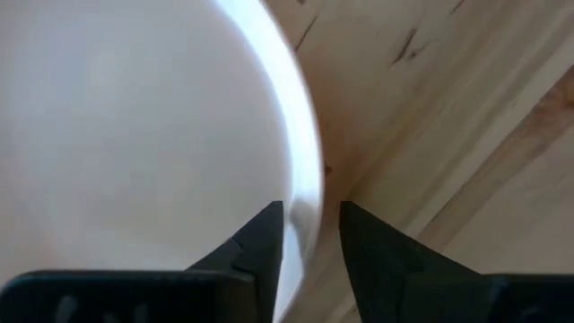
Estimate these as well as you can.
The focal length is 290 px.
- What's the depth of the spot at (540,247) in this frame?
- 4.6 inches
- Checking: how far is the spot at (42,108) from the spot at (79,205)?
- 1.5 inches
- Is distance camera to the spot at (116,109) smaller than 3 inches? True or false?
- false
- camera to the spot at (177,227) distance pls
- 4.5 inches
